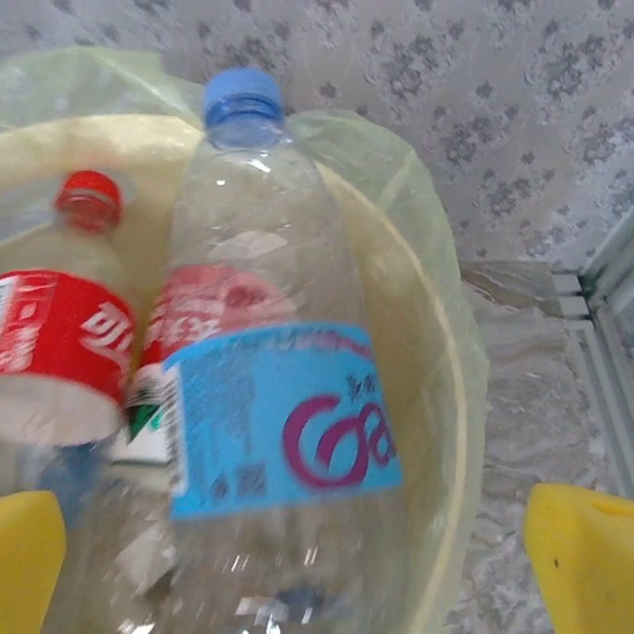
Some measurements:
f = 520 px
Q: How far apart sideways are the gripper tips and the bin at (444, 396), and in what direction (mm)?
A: right by 48 millimeters
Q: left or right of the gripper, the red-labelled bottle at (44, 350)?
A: left
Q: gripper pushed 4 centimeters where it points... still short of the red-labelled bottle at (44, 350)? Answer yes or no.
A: yes
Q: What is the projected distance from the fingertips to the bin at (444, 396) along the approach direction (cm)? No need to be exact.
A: 7 centimeters
